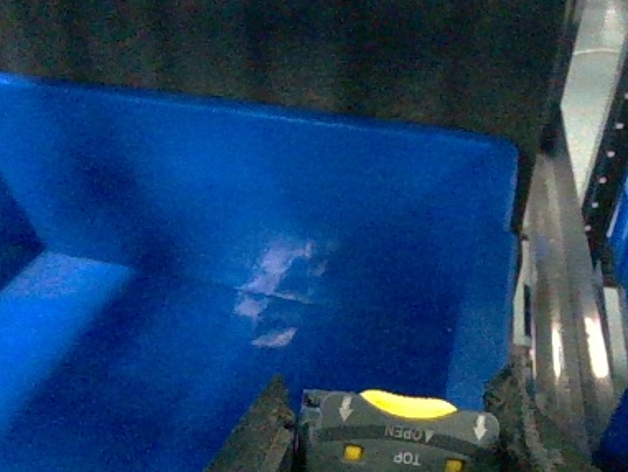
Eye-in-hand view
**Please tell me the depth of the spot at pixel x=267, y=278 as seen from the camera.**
~55.9 cm

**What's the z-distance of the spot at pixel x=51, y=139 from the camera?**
~55.0 cm

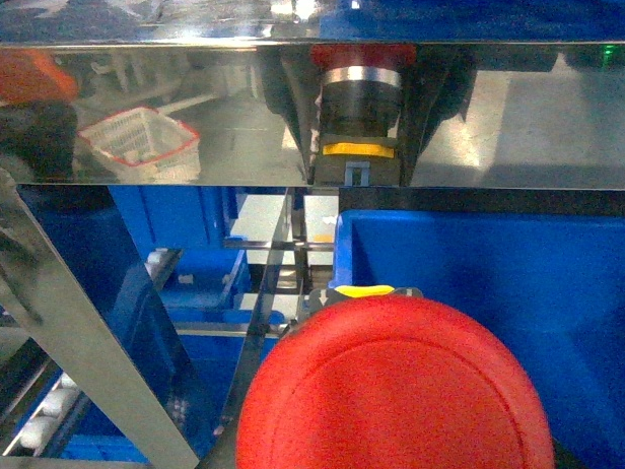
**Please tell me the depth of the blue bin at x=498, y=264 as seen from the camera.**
~46.2 cm

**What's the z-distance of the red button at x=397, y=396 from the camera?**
~6.2 cm

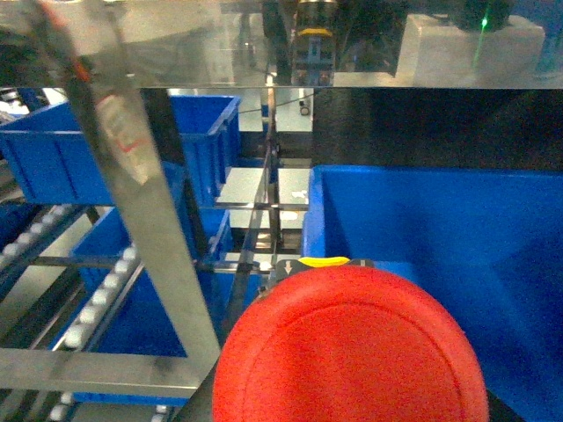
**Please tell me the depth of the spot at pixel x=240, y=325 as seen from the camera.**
~7.7 cm

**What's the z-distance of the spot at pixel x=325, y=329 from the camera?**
~7.0 cm

